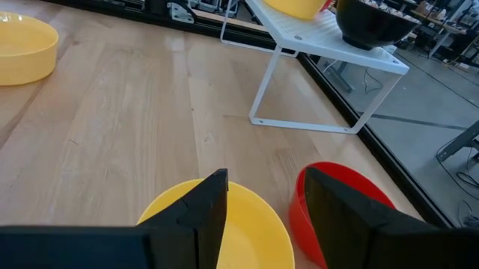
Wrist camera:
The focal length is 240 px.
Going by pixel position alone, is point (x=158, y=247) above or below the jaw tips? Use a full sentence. In the picture, point (x=158, y=247) is below the jaw tips.
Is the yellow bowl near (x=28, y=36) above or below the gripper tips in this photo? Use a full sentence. The yellow bowl near (x=28, y=36) appears above the gripper tips in the photo.
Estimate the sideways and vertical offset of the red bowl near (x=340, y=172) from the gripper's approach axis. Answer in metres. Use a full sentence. To center the red bowl near (x=340, y=172) on the tool axis, the gripper moves 0.107 m to the right and 0.087 m down.
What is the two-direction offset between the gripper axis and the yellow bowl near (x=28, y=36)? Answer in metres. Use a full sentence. The alignment correction needed for the yellow bowl near (x=28, y=36) in gripper coordinates is 0.304 m to the left and 0.066 m up.
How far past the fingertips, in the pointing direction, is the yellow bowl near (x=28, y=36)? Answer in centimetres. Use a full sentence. To be level with the yellow bowl near (x=28, y=36), the gripper must still advance 26.2 cm.
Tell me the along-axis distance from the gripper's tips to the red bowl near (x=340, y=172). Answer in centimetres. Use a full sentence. Depth-wise, along the approach, the red bowl near (x=340, y=172) lies in front of the fingers by 15.8 cm.
